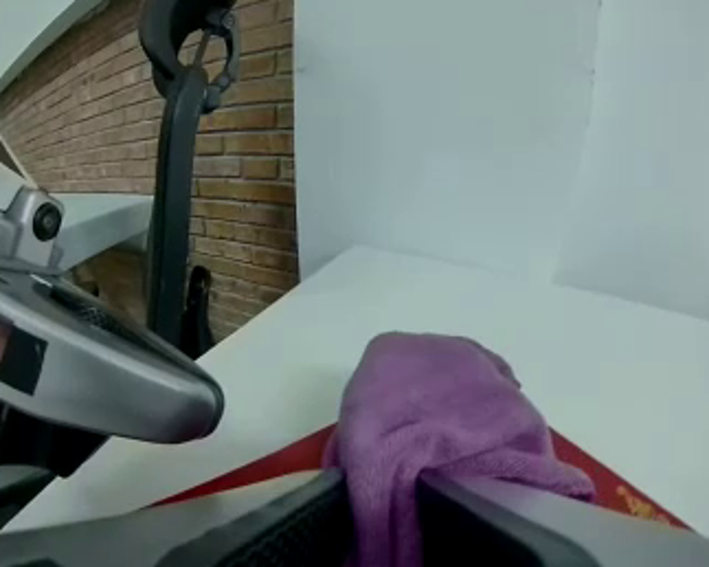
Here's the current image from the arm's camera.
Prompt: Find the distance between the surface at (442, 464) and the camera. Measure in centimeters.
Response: 10 centimeters

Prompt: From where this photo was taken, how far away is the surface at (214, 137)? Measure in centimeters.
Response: 80 centimeters

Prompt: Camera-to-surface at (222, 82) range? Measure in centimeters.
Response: 45 centimeters

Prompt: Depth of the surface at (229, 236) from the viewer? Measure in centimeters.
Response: 91 centimeters

